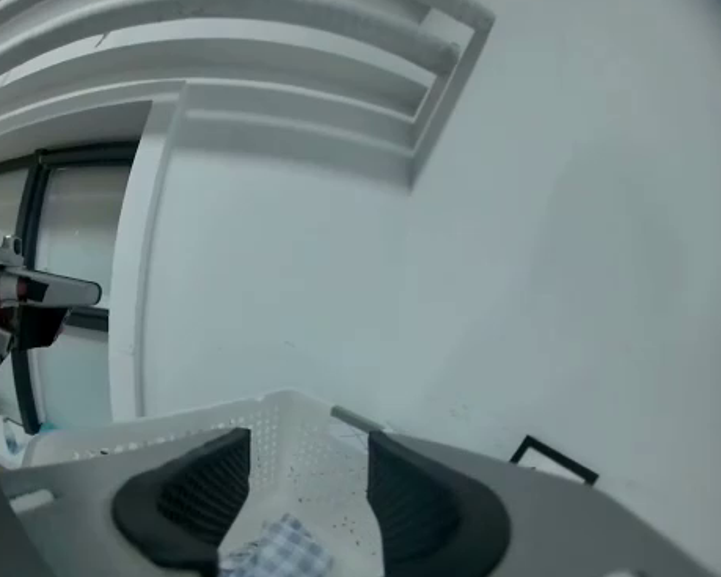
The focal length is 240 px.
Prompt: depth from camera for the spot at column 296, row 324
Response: Depth: 80.9 centimeters.

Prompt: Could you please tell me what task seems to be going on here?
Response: The gripper seems to be picking up or placing a checkered cloth in a white basket.

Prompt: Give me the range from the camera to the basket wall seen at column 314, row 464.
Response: 30.8 centimeters, roughly.

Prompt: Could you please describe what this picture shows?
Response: A gripper with two dark, ridged fingers is held over a white perforated basket containing a blue-and-white checkered cloth, with a pale wall, white slatted bars and a dark-framed window or door behind it.

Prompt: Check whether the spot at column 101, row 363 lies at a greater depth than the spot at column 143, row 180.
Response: yes

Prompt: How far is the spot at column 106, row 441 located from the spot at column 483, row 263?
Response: 76.4 centimeters or so.

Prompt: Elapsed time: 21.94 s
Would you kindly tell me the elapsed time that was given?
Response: The elapsed time given is 21.94 s.

